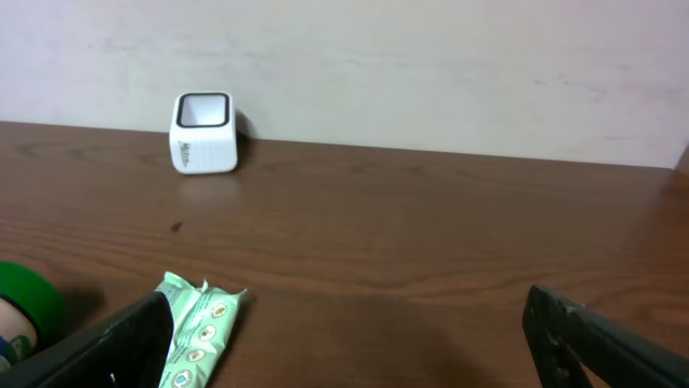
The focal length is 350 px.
Query: Could you tell me the width of the scanner at (204, 133)? Answer in a sentence.
Result: In reality, the scanner at (204, 133) is 3.5in wide.
Query: i need the depth for the scanner at (204, 133)
Answer in a sentence.
Result: Looking through the camera, the scanner at (204, 133) is about 18.7in away.
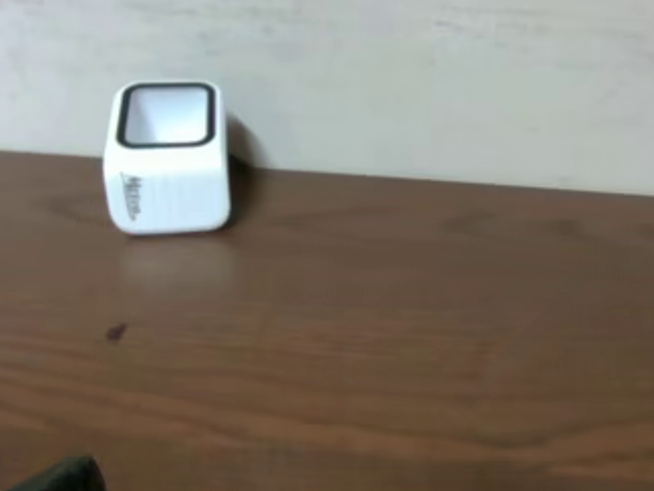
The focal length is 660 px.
Query: i need the depth for the scanner at (170, 157)
Answer in a sentence.
Result: Looking through the camera, the scanner at (170, 157) is about 18.8in away.
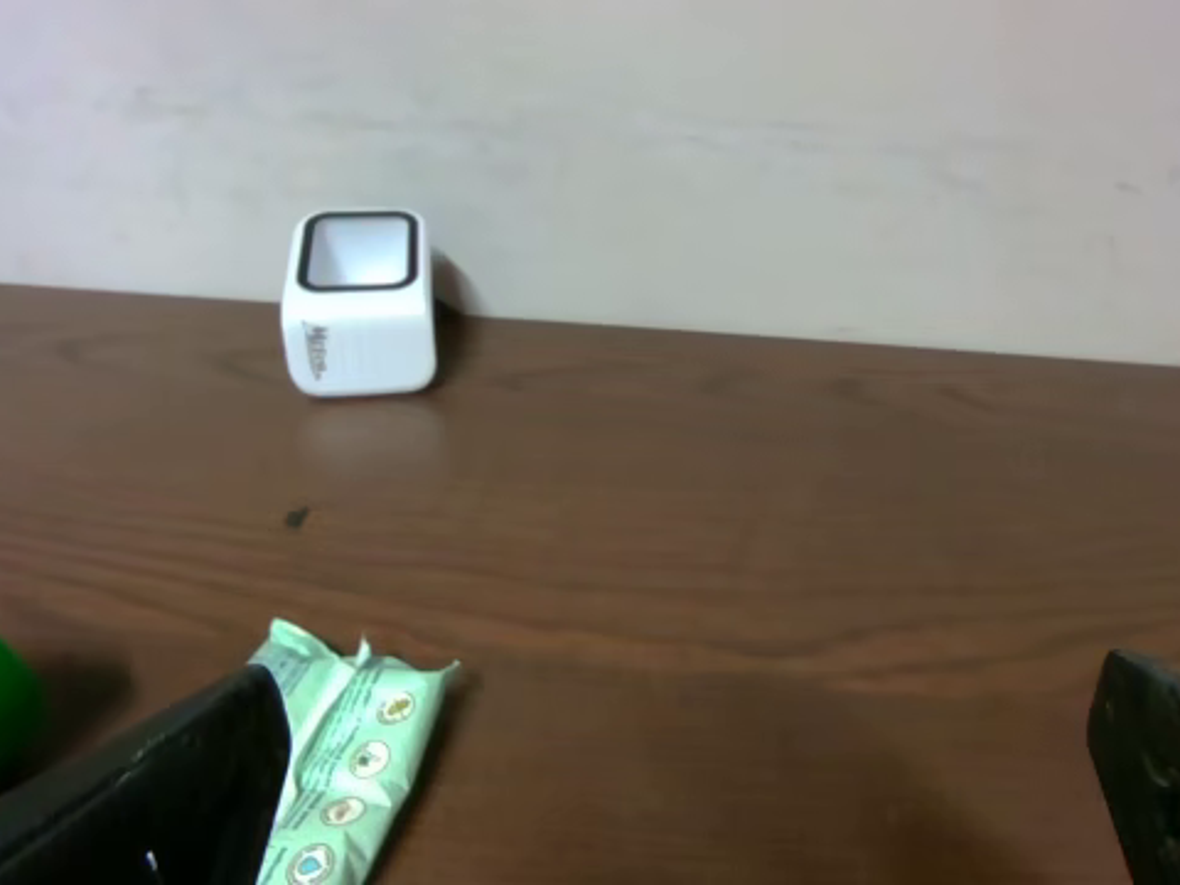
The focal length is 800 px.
Query: i need the depth for the scanner at (362, 301)
Answer in a sentence.
Result: Looking through the camera, the scanner at (362, 301) is about 18.8in away.
